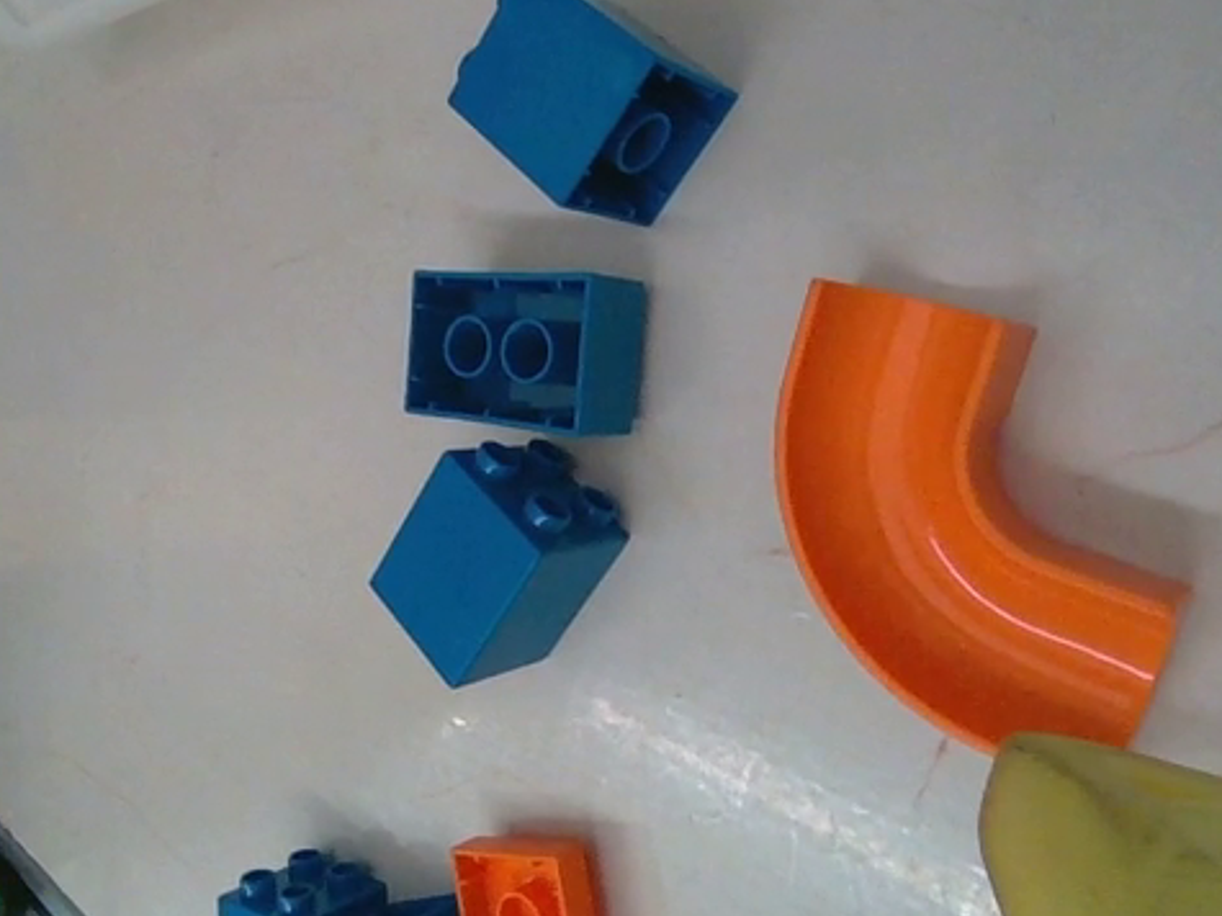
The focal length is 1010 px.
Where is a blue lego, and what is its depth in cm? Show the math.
Pixel: (587, 101)
Edge pixels: (483, 39), (686, 171)
Size in pixels = sqrt((686 - 483)^2 + (171 - 39)^2) = 242 px
Physical size ≈ 4.8 cm
Depth = focal length * physical size / size in pixels = 1010 * 4.8 / 242 = 20.0 cm
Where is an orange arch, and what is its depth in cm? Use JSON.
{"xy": [1004, 629], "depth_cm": 15.8}
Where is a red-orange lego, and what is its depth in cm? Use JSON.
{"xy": [531, 912], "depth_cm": 22.5}
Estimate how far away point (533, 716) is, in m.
0.232
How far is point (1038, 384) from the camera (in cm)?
16.3
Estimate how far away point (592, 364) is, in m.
0.195
